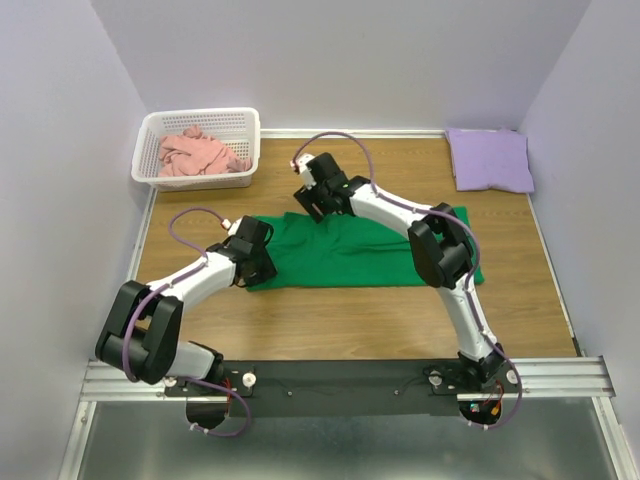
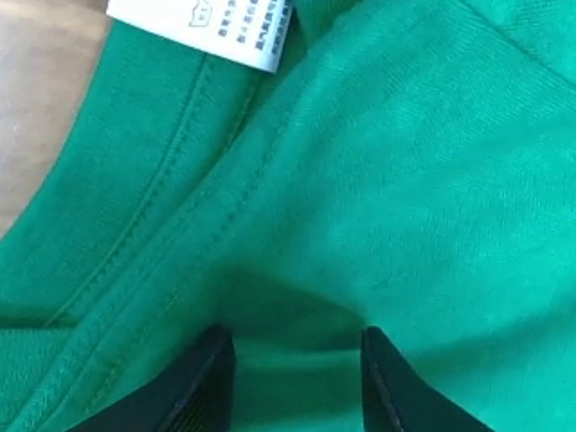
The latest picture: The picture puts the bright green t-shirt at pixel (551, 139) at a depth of 14 cm.
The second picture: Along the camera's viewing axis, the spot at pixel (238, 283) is 13 cm out.
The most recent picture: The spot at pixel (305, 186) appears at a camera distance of 13 cm.
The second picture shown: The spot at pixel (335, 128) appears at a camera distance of 13 cm.
